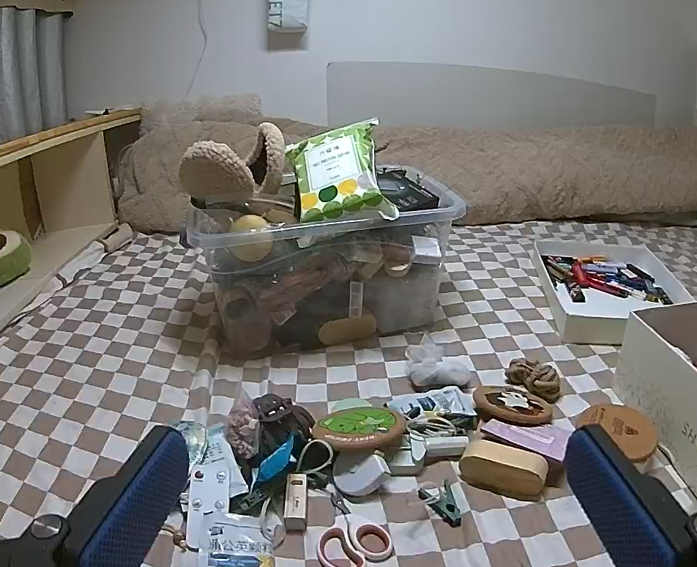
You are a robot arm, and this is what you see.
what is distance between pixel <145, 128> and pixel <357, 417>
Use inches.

44.0 in

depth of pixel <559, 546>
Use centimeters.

31.6 cm

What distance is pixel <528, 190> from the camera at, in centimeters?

105.0 cm

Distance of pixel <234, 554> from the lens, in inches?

12.5 in

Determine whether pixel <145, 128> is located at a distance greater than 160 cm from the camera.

no

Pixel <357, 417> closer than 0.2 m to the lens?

no

